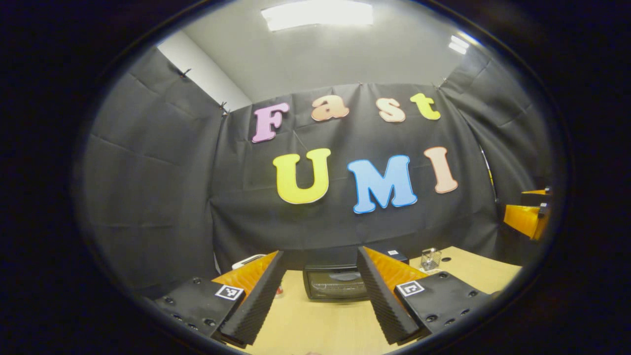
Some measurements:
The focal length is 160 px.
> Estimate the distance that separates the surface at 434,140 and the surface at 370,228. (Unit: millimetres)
The distance is about 772 millimetres.
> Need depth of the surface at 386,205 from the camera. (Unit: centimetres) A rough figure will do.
78 centimetres from the camera.
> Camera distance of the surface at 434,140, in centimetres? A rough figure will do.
80 centimetres, roughly.
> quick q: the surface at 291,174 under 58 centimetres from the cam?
no
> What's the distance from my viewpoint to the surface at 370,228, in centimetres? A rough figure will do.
About 78 centimetres.
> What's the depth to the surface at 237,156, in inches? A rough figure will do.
It's about 41 inches away.
